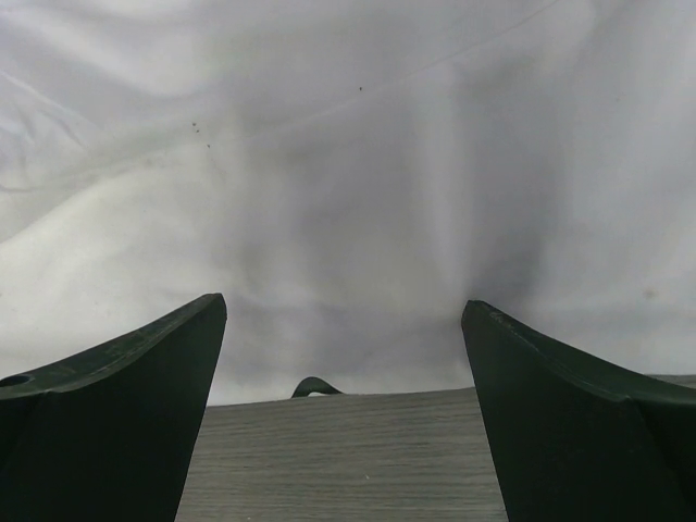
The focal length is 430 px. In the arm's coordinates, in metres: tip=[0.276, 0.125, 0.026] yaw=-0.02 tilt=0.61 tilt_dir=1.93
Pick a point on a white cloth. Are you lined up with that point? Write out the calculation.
White cloth: at (356, 168)
Going straight down, the gripper lands at: (352, 296)
Gap right in the picture ≈ 0.001 m
Gap up in the picture ≈ 0.048 m
Picture right, in the arm's axes = (cos(yaw), sin(yaw)) = (cos(-0.02), sin(-0.02)) = (1.000, -0.020)
Picture up, in the arm's axes = (-sin(yaw), cos(yaw)) = (0.020, 1.000)
Move = gap right × picture right + gap up × picture up = 0.001 × (1.000, -0.020) + 0.048 × (0.020, 1.000) = (0.002, 0.048) m
New position = tip + move = (0.276, 0.125) + (0.002, 0.048) = (0.278, 0.173) m
Distance to move = √(0.002² + 0.048²) = 0.048 m
Lined up (within 0.02 m)? 0.048 ≥ 0.02, so no
